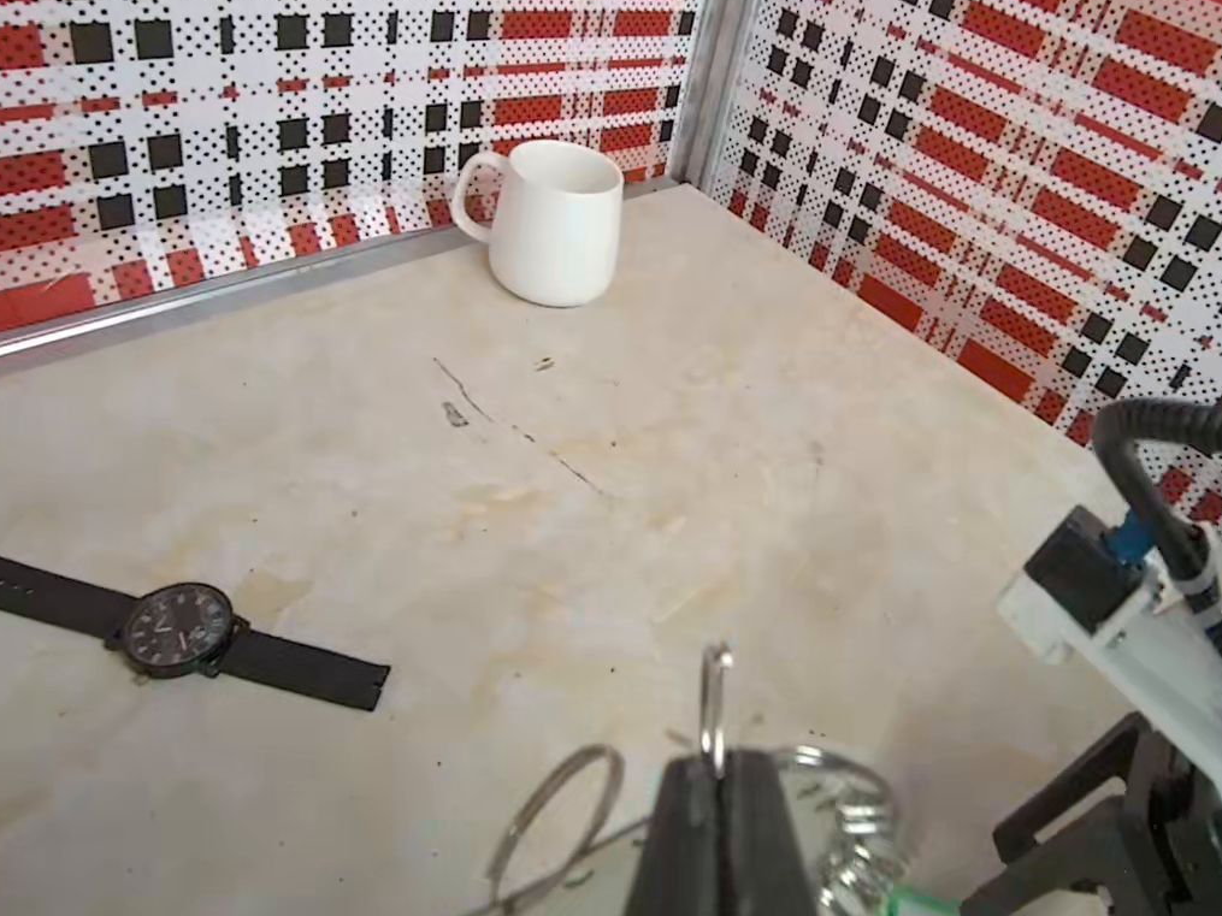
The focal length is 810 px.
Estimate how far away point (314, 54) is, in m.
0.543
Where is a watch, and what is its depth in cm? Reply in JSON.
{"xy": [175, 631], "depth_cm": 34.1}
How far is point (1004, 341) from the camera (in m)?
0.731
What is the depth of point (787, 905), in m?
0.070
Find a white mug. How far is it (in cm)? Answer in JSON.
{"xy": [552, 235], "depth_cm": 56.4}
